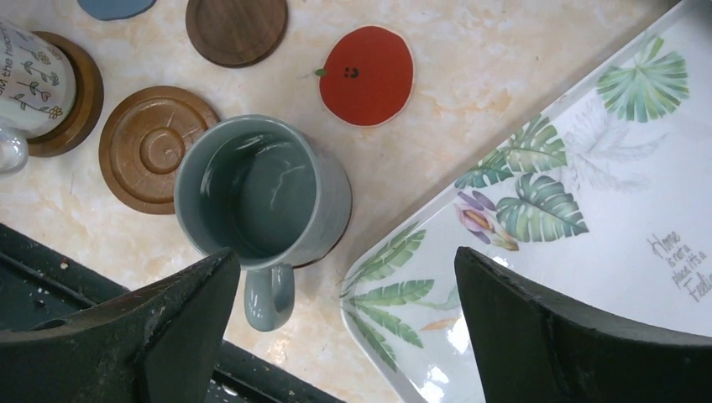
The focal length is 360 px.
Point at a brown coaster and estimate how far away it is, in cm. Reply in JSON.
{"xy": [161, 117], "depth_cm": 30.6}
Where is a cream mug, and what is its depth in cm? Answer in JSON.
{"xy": [38, 84], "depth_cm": 27.3}
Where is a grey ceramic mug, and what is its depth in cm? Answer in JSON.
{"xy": [263, 195], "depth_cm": 29.5}
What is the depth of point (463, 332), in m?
0.284
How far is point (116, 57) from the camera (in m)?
0.321
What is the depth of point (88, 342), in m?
0.064
